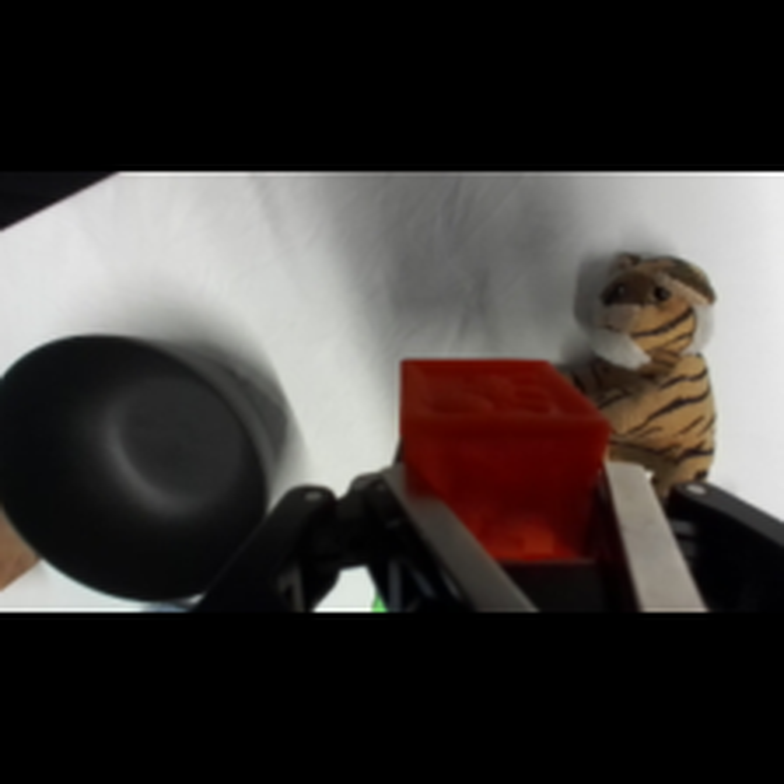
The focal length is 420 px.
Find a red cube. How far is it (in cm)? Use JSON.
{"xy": [512, 449], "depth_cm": 10.8}
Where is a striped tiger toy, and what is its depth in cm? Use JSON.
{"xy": [649, 334], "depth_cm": 20.5}
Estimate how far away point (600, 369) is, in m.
0.253
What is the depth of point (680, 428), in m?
0.211
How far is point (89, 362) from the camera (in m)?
0.257
